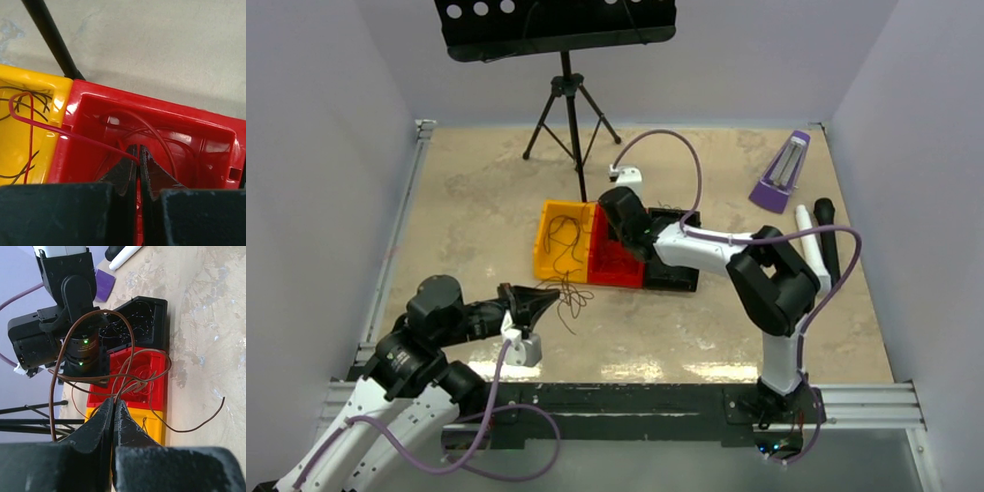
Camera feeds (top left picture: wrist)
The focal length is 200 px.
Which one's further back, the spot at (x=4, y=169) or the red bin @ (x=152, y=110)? My answer is the spot at (x=4, y=169).
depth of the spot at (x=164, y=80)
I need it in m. Depth: 0.207m.
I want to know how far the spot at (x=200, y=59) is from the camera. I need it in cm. The depth is 20.3cm.
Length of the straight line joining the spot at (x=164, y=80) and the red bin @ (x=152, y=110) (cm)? Somewhere around 8.9cm.
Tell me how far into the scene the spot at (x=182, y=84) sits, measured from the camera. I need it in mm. Around 204mm.
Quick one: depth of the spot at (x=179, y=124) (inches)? The depth is 5.7in.
